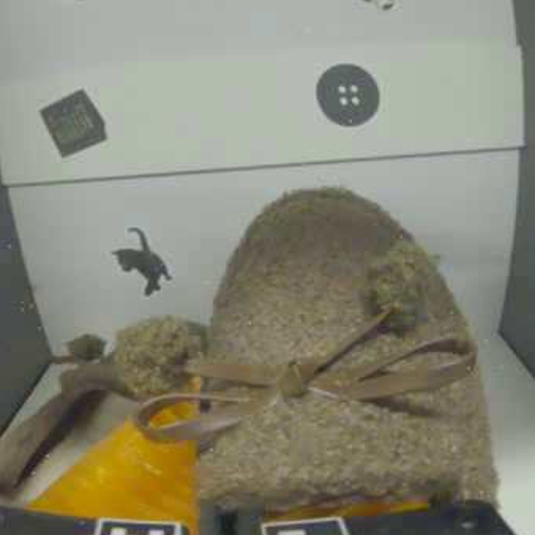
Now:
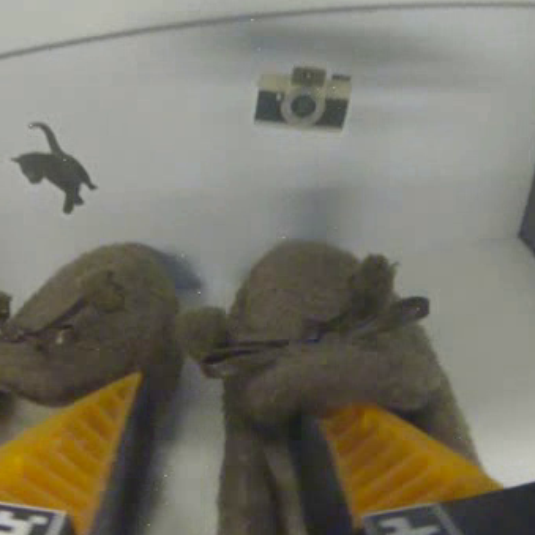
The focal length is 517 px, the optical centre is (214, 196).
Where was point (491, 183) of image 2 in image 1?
[472, 289]
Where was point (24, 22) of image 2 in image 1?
[135, 156]
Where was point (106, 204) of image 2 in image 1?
[176, 292]
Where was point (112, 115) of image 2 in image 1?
[189, 227]
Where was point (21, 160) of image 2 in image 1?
[118, 253]
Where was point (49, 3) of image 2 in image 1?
[153, 145]
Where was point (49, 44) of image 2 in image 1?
[150, 174]
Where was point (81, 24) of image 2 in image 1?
[173, 162]
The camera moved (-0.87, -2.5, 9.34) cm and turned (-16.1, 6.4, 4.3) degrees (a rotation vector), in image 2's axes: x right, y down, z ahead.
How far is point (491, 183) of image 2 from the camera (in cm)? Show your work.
In image 1: (472, 289)
Lens distortion: too large to triangulate
Depth ≈ 25.7 cm
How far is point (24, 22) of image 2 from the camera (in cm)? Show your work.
In image 1: (135, 156)
Lens distortion: too large to triangulate
Depth ≈ 19.7 cm
